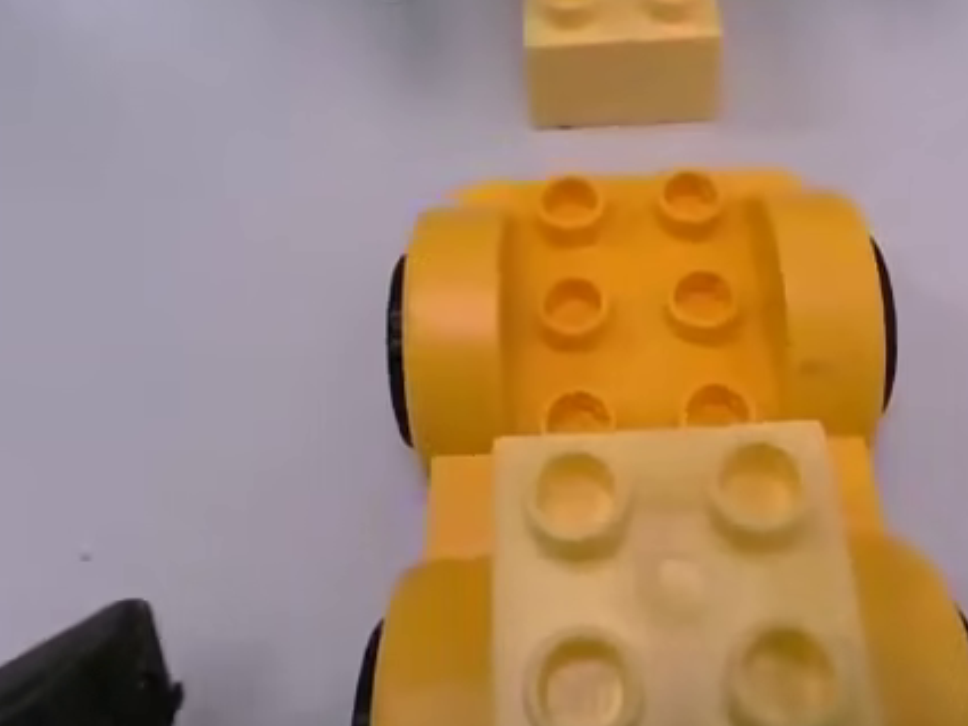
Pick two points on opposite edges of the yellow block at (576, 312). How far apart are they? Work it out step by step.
Real size ~ 5.7 cm
Endpoints: (402, 321), (883, 298)
Size in pixels = sqrt((883 - 402)**2 + (321 - 298)**2) = 482 px
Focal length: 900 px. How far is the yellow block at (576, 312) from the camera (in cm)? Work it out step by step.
Distance from the camera = focal length * real size / size in pixels = 900 * 5.7 / 482 = 10.6 cm
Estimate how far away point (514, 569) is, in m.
0.078
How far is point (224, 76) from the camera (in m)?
0.172
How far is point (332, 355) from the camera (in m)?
0.138
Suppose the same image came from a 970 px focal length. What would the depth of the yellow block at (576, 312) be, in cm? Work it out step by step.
Distance from the camera = focal length * real size / size in pixels = 970 * 5.7 / 482 = 11.5 cm
